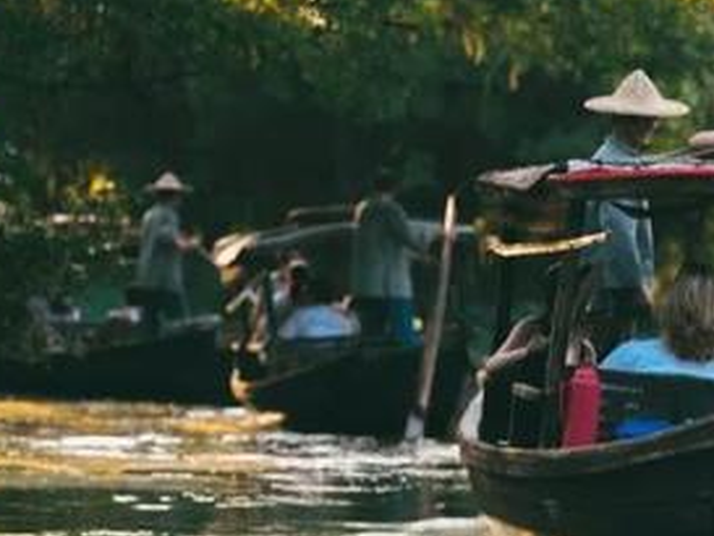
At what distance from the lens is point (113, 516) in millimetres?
18437

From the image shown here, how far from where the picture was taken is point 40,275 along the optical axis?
28.5m

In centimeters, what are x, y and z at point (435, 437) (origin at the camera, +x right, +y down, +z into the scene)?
(52, 113, 2723)

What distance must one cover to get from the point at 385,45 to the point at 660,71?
16.3 feet

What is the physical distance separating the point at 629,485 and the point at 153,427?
14.1m

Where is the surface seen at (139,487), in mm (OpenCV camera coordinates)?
(-1096, 1110, 20704)

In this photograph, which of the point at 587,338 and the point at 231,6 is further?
the point at 231,6

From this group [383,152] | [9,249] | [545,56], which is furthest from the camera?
[383,152]

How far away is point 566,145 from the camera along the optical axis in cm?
4343

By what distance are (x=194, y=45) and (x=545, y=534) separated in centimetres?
1252

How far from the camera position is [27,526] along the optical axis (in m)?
17.6

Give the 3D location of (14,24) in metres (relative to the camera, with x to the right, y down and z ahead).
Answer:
(-2.29, -1.63, 27.34)

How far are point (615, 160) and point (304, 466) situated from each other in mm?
7121

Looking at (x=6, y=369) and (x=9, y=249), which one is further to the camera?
(x=6, y=369)

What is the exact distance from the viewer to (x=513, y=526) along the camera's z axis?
1626 centimetres

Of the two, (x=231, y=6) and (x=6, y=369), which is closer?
(x=231, y=6)

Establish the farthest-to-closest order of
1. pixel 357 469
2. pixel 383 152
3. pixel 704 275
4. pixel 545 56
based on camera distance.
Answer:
pixel 383 152
pixel 545 56
pixel 357 469
pixel 704 275

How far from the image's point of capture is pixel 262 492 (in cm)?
2040

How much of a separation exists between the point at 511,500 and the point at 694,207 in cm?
151

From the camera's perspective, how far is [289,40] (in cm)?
2890

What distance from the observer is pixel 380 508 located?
19.5m

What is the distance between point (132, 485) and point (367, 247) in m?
7.72

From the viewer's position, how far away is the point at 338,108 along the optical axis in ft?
101
